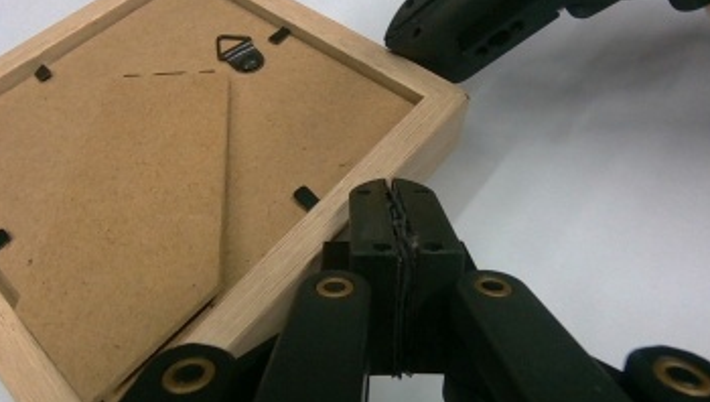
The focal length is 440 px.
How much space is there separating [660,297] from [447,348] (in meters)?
0.08

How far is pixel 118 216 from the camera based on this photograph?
0.10 metres

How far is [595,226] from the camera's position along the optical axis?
0.13m

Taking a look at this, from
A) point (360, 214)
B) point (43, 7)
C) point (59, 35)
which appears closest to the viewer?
point (360, 214)

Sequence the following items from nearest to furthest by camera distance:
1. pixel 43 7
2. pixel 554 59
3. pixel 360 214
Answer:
pixel 360 214
pixel 554 59
pixel 43 7

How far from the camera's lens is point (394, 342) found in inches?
2.92

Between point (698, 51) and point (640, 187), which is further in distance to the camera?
point (698, 51)

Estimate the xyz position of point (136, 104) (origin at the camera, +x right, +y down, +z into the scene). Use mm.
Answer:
(-58, -26, 116)

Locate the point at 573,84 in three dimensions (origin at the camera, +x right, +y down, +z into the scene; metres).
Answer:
(0.080, -0.043, 0.162)

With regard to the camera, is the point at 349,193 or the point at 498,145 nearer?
the point at 349,193

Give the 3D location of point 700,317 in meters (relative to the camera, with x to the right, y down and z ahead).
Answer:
(0.092, 0.031, 0.118)

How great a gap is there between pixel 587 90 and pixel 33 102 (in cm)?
17.9

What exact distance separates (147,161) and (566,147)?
0.422ft

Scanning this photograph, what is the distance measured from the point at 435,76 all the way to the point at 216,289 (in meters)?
0.07

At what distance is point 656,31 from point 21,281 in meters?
0.22

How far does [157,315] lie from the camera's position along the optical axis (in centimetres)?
8.5

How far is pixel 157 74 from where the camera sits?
0.411 ft

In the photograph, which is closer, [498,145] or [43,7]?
[498,145]

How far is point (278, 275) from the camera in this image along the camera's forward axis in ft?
0.29

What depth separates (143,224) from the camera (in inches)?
3.77

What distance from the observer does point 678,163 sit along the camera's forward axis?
0.471 ft

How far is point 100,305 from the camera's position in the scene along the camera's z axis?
8.7 centimetres
